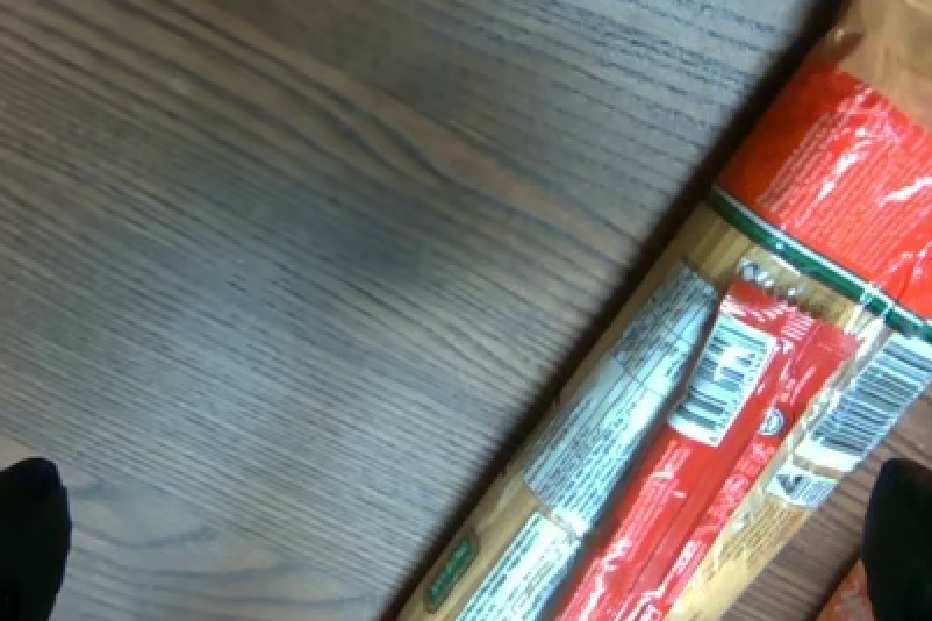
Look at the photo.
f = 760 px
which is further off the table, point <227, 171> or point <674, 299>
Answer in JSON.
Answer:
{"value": "point <674, 299>"}
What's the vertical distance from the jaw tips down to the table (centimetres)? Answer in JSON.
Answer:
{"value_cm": 13.1}
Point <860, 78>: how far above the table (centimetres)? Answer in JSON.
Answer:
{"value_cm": 2.9}
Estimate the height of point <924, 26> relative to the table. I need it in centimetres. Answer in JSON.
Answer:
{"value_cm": 1.7}
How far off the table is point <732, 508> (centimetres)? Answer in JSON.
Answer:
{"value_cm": 4.2}
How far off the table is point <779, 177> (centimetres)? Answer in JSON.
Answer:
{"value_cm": 2.9}
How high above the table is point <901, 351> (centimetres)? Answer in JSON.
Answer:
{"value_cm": 3.2}
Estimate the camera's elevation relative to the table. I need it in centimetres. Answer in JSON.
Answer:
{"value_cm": 20.9}
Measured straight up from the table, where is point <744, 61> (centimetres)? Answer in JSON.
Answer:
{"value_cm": 0.0}
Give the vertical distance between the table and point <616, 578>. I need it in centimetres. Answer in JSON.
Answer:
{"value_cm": 4.2}
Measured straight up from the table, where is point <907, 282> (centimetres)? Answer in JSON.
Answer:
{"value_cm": 3.5}
